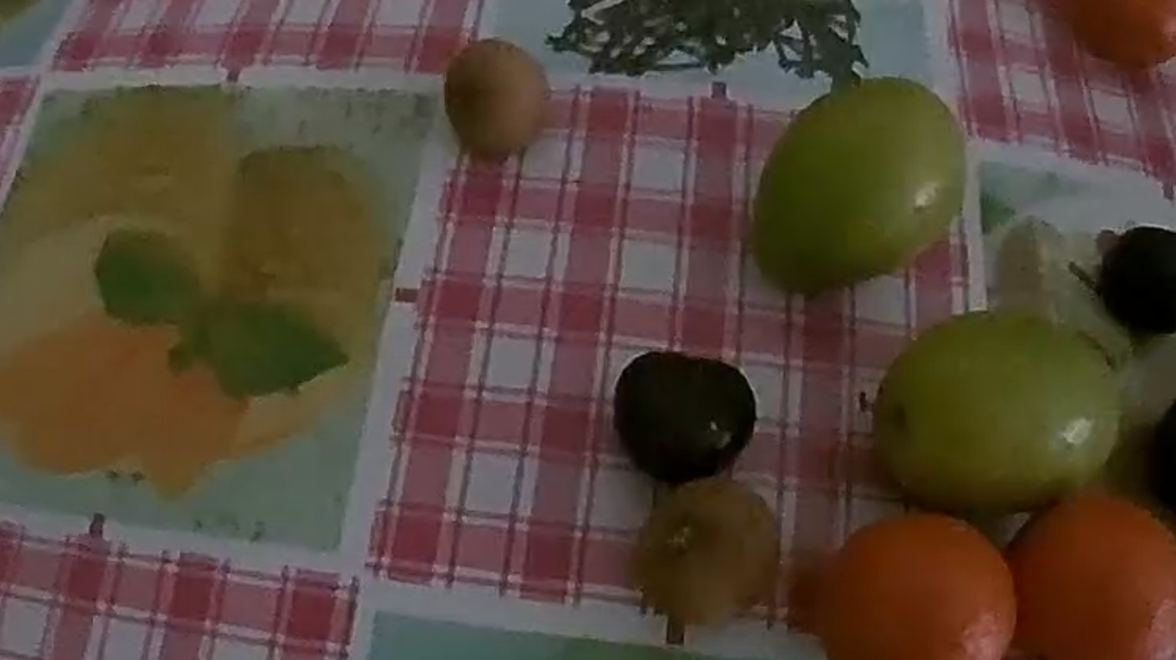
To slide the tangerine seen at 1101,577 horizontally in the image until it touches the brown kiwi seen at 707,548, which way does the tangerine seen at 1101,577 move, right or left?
left
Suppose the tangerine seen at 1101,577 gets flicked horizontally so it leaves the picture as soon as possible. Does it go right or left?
right
